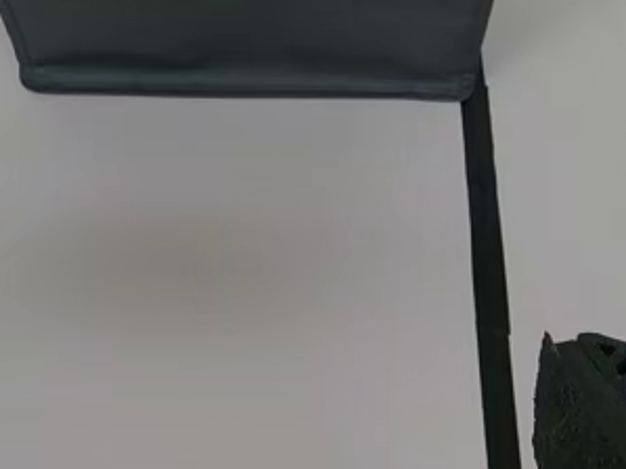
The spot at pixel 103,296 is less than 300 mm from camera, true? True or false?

False.

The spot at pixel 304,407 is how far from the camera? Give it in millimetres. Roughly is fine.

~439 mm.

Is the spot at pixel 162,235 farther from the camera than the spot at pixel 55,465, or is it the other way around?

The spot at pixel 162,235.

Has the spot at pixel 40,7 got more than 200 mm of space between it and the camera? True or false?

True.

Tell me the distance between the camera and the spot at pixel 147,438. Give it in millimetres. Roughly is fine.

~428 mm.

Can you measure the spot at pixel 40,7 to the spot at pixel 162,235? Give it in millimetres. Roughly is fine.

~148 mm.

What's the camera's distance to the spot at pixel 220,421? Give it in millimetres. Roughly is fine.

~434 mm.

